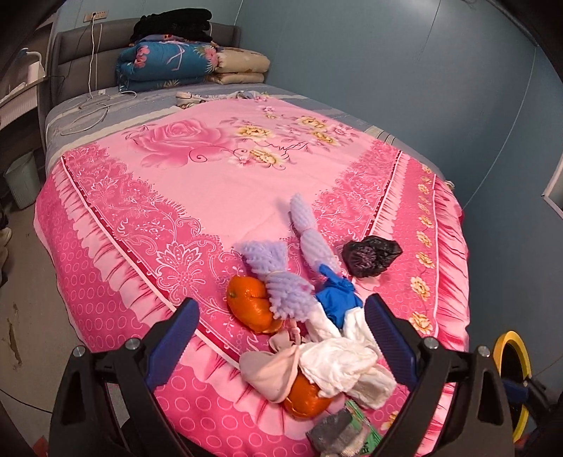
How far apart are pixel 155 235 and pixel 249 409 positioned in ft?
0.82

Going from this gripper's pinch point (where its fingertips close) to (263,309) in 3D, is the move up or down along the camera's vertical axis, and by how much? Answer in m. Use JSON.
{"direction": "down", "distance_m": 0.039}

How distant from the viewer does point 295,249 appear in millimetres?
327

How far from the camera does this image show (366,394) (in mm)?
167

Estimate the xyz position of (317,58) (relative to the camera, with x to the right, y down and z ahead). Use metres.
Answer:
(0.298, -1.522, 1.331)

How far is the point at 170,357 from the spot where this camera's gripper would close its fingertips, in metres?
0.08

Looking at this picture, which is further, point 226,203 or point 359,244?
point 226,203

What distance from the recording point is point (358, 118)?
1.45m

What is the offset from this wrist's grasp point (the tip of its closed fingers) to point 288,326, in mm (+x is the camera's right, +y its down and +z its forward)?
(7, 56, 82)

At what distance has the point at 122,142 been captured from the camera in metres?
0.42

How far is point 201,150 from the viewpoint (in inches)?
18.62

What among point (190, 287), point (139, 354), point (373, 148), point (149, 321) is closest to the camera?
point (139, 354)

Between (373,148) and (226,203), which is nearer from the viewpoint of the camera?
(226,203)

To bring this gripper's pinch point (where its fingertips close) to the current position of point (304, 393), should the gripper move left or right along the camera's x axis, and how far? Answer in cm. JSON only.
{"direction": "right", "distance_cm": 2.0}

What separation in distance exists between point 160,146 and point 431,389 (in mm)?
603

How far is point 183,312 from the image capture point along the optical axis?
0.310 ft

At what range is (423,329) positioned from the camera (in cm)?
27.2

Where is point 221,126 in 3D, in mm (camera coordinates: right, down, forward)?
(-193, -358, 602)

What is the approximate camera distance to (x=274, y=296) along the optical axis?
0.678 feet

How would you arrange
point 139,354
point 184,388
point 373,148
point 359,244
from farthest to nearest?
point 373,148
point 359,244
point 184,388
point 139,354

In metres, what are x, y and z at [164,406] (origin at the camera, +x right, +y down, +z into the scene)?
(-0.110, 0.157, 0.134)

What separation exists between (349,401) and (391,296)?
0.19 metres

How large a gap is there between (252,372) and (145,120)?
811 millimetres

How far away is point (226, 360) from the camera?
19.1cm

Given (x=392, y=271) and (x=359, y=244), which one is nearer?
(x=359, y=244)

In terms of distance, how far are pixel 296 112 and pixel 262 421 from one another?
1.05 m

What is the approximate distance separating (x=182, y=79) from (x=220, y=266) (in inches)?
56.17
